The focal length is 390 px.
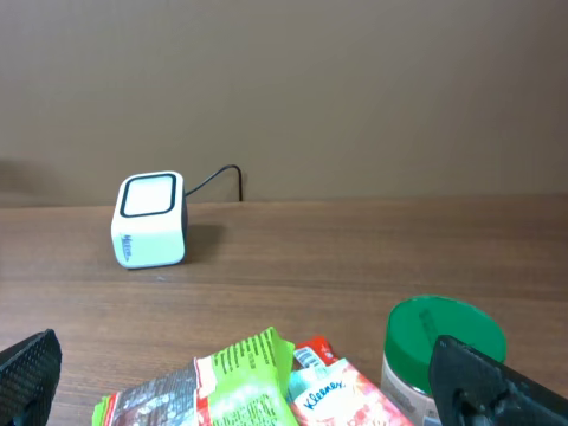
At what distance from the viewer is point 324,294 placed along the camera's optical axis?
414 millimetres

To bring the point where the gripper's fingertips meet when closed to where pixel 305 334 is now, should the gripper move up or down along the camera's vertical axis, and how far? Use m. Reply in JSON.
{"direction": "down", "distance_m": 0.078}

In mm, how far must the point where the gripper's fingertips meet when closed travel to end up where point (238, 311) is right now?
309

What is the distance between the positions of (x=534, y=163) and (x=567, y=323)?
30.2 cm

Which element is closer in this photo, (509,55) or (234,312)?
(234,312)

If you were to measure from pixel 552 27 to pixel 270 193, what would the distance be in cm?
42.7

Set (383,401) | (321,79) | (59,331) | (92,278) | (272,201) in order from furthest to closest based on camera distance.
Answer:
(272,201), (321,79), (92,278), (59,331), (383,401)

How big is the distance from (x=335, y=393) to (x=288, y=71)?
17.41 inches

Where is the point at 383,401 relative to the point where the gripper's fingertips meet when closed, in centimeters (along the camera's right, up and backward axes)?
(6.7, -7.5, -13.4)

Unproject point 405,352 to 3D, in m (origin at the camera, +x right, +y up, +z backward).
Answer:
(0.070, -0.082, -0.233)

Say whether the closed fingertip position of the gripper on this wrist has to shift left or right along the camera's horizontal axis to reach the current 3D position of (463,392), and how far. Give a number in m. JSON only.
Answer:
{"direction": "right", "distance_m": 0.048}

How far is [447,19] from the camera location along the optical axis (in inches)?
20.07

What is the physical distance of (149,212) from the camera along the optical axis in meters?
0.47

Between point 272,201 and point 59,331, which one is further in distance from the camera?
point 272,201

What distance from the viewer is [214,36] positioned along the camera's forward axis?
0.53 metres

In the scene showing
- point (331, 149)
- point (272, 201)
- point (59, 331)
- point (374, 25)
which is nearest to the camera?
point (59, 331)

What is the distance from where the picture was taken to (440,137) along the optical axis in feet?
1.90

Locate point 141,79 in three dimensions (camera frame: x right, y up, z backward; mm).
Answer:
(-219, 204, -567)

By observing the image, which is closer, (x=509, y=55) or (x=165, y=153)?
(x=509, y=55)

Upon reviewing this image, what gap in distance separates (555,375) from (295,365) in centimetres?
19.8

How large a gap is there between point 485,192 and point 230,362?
0.51 metres

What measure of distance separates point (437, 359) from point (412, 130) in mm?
527

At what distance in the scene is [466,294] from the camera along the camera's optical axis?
1.325 feet

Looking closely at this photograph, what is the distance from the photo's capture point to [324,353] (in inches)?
13.12

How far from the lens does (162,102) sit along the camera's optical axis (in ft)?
1.91

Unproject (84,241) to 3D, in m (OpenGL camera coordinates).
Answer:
(-0.301, -0.044, -0.550)

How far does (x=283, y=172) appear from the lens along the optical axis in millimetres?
620
